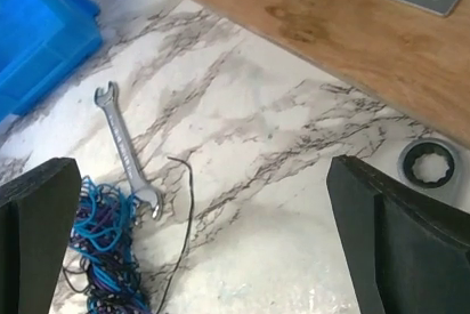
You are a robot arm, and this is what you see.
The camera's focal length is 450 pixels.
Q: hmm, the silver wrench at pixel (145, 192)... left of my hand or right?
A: left
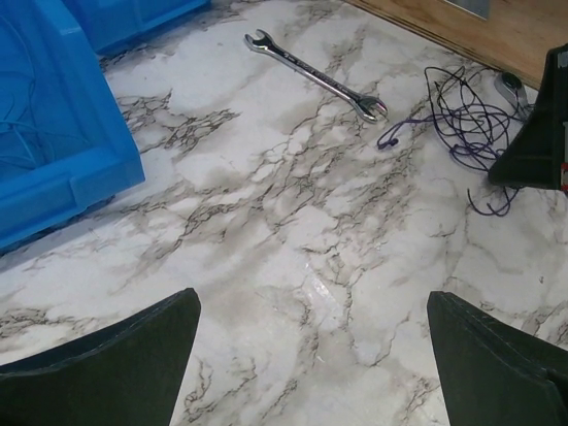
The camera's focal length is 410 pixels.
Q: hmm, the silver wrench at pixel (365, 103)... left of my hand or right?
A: right
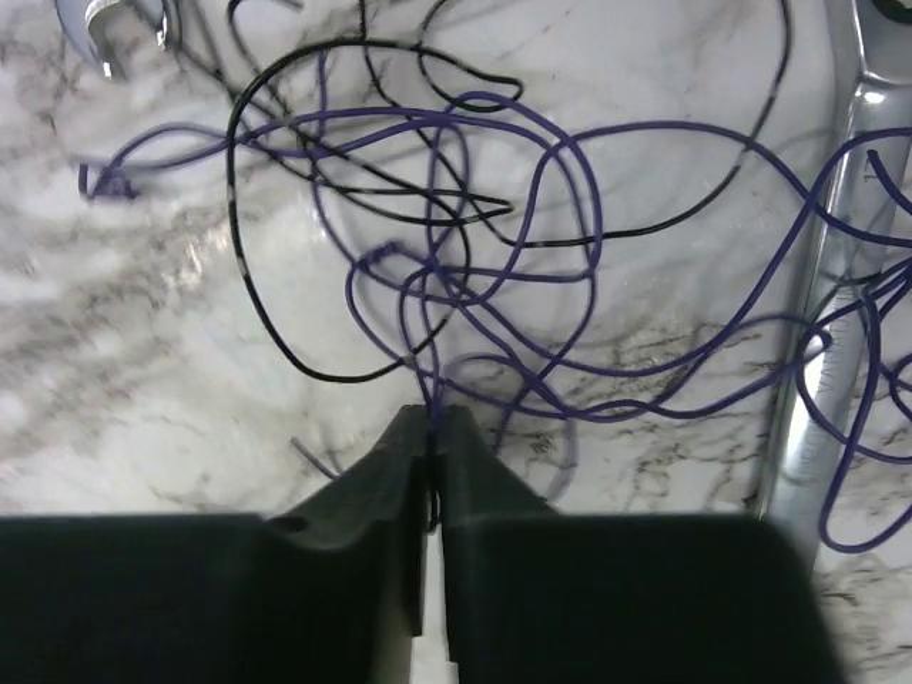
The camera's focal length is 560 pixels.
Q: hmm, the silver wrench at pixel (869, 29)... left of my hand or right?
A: right
